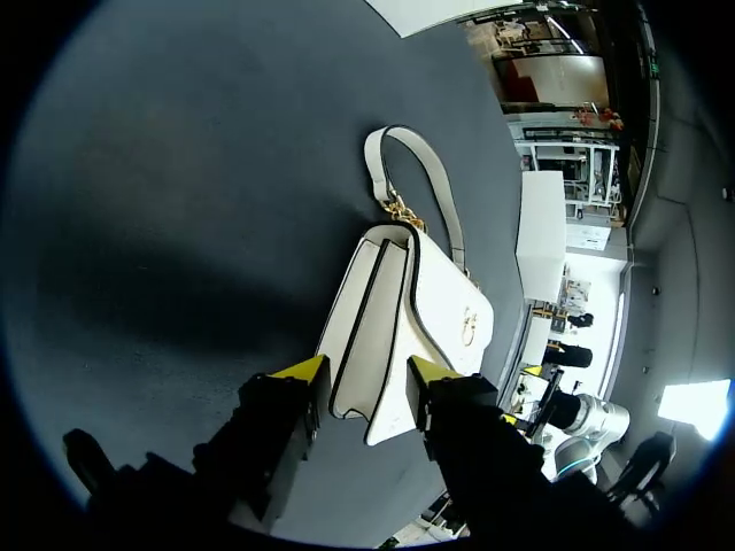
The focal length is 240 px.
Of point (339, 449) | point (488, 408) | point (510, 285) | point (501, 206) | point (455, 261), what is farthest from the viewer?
point (510, 285)

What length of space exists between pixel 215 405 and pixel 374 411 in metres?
0.097

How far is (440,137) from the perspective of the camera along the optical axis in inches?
9.65

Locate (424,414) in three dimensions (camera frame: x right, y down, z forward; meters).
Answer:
(0.022, 0.053, 0.079)

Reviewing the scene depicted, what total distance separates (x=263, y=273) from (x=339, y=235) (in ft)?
0.195

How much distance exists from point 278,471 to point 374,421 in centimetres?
8.0

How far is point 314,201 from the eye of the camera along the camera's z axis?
14.7cm

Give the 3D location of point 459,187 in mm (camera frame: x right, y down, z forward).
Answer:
(122, -113, 290)

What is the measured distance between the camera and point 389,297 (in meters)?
0.132

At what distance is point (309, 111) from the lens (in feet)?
0.432

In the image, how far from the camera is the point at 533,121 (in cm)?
225.1

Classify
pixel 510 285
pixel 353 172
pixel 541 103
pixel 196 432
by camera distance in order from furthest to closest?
pixel 541 103
pixel 510 285
pixel 353 172
pixel 196 432

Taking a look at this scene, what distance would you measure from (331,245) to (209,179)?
89 millimetres

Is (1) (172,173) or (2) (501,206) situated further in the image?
(2) (501,206)

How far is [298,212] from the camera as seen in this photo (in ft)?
0.461

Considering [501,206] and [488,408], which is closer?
[488,408]

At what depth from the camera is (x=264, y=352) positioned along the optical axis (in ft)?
0.443

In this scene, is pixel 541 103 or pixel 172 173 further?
pixel 541 103

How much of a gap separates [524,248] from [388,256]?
59.6 centimetres

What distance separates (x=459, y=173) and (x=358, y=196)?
188 millimetres

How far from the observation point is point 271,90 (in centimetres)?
11.0

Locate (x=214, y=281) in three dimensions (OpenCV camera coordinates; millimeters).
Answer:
(-80, 4, 110)

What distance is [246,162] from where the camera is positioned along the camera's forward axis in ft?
0.367
